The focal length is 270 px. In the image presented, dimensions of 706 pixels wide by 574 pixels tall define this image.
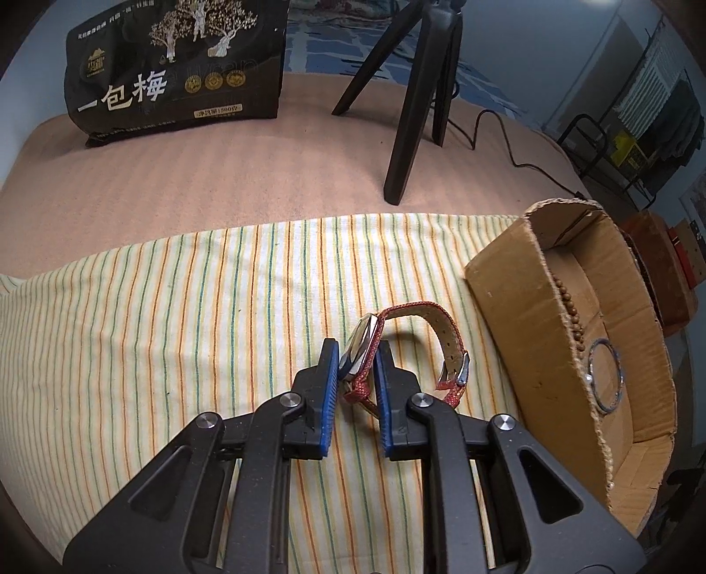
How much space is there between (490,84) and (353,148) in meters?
0.667

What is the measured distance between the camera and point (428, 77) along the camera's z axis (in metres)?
0.137

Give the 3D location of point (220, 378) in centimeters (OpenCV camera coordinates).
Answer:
(-6.1, 4.6, 10.8)

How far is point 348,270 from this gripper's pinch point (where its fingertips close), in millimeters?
43

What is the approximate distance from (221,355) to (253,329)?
21 mm

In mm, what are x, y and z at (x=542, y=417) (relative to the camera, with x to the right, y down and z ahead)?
(101, 75, 106)

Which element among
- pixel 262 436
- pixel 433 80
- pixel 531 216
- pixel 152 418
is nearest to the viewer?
pixel 262 436

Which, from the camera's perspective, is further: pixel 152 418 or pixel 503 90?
pixel 503 90

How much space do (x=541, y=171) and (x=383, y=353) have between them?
0.353m

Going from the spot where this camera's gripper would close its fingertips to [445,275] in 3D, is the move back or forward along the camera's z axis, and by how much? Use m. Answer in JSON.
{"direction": "forward", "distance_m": 0.030}

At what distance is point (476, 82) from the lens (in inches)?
19.66

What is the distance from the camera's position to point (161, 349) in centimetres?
10.5

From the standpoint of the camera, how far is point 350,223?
0.161 meters

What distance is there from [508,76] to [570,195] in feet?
4.785

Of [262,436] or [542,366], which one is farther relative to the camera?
[542,366]

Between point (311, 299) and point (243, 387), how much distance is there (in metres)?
0.055

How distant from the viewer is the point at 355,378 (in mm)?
98

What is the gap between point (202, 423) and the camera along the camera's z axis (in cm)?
6.2

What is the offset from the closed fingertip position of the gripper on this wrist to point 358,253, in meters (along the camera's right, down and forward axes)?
(0.003, -0.049, 0.023)

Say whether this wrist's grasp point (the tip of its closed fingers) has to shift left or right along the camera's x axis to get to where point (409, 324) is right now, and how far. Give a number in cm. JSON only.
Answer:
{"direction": "right", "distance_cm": 3.0}

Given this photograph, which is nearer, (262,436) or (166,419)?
(262,436)

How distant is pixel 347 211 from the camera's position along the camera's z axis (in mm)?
173

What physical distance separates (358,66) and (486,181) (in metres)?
0.314

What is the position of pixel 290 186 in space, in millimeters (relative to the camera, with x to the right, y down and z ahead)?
(-43, -62, 173)

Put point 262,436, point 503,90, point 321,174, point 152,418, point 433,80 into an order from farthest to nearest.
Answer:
point 503,90
point 321,174
point 433,80
point 152,418
point 262,436

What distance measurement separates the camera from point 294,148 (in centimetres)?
19.5

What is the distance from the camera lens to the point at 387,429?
0.229ft
